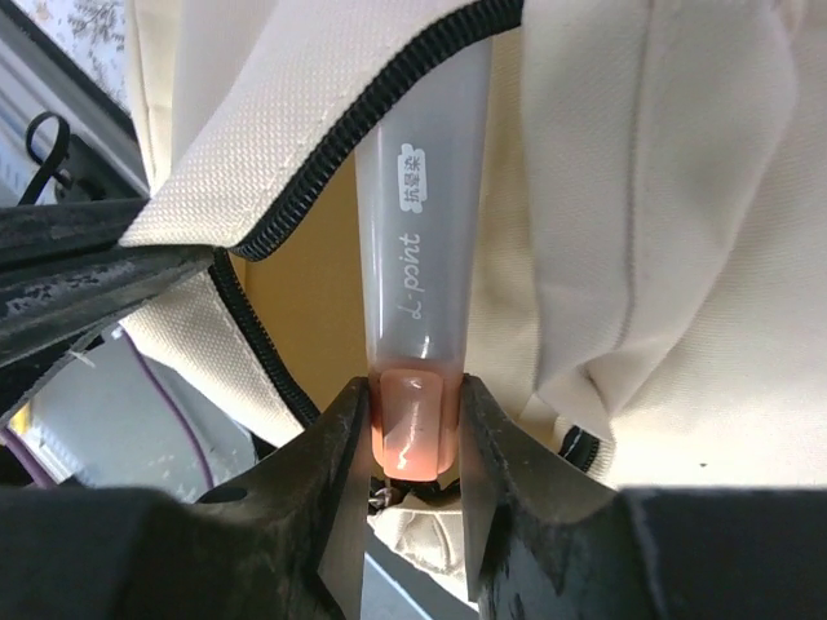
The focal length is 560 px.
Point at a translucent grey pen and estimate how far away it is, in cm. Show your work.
Pixel: (421, 246)
Edges: (360, 254), (474, 263)
Size in pixels = sqrt((474 - 360)^2 + (263 - 254)^2) = 114 px
Real size ≈ 2.3 cm
Distance = focal length * real size / size in pixels = 560 * 2.3 / 114 = 11.3 cm
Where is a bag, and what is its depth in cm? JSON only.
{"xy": [667, 233], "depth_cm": 10.5}
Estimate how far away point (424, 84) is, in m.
0.092
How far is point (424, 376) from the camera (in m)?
0.129
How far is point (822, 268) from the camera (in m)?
0.106
